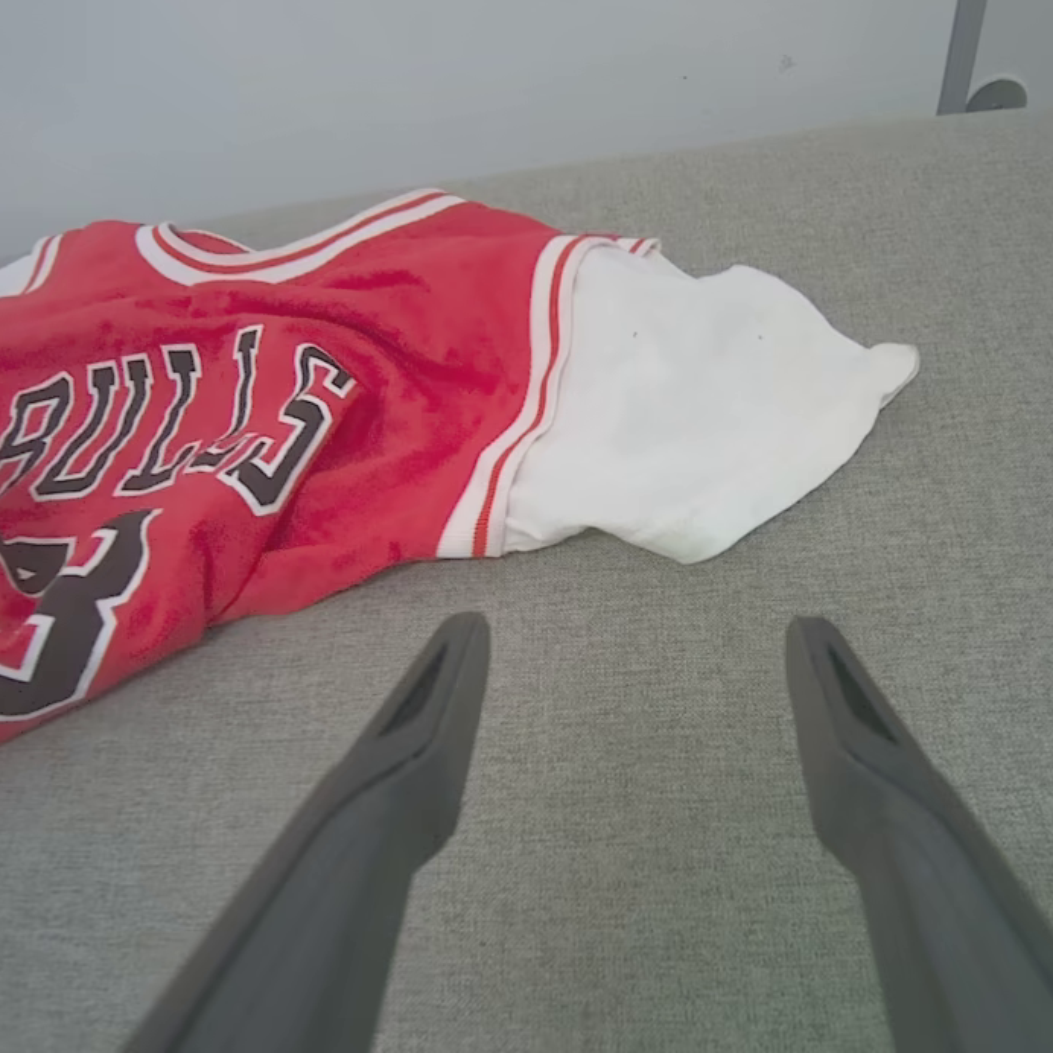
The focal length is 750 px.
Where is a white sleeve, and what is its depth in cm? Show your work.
Location: (718, 404)
Opposite edges: (559, 388), (834, 471)
Apparent size = √((834 − 559)² + (471 − 388)²) = 287 px
Physical size ≈ 8.6 cm
Distance from the camera = focal length × physical size / apparent size = 750 × 8.6 / 287 = 22.5 cm
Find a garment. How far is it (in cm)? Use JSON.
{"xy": [122, 442], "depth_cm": 25.9}
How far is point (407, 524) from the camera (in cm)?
22.1
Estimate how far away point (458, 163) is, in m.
0.509
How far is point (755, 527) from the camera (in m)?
0.214
